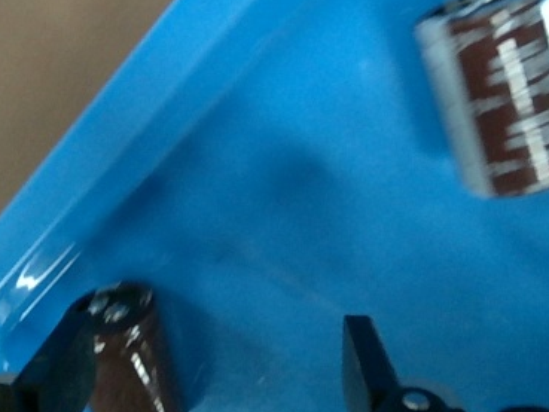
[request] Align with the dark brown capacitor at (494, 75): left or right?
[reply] right
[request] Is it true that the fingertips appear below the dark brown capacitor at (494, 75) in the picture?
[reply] yes
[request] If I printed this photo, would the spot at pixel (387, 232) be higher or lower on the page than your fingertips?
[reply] higher
